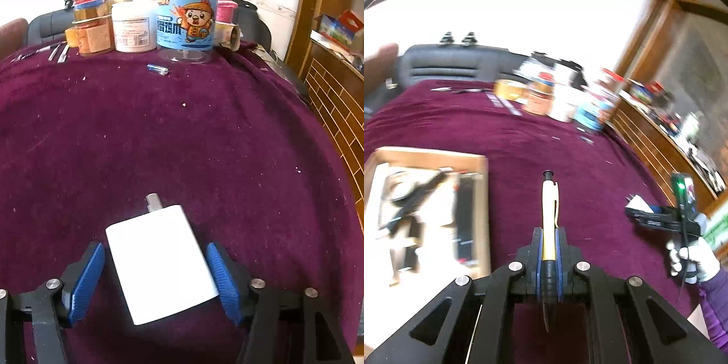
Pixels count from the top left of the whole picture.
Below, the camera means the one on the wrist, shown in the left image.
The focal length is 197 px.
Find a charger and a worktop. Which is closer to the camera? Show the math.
Charger: at (160, 265), depth: about 9.5 cm
Worktop: at (132, 143), depth: about 16.9 cm
Compare the depths: 9.5 < 16.9
Closer: charger
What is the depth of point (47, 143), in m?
0.174
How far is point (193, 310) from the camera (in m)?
0.102
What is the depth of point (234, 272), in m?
0.082
